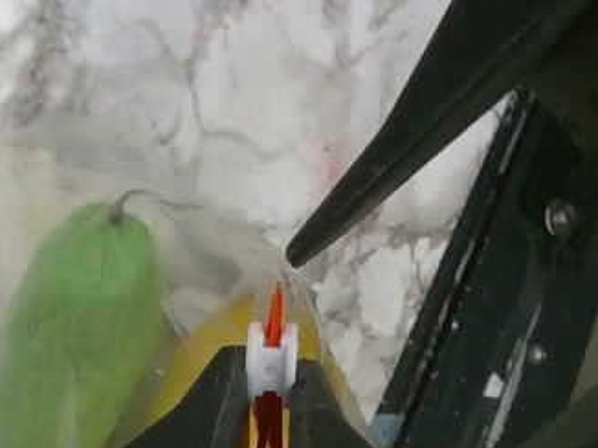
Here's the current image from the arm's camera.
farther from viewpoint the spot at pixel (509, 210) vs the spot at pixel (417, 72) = spot at pixel (509, 210)
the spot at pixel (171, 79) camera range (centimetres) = 38.3
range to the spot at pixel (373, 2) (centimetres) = 45.2
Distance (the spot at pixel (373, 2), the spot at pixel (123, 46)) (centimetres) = 16.3
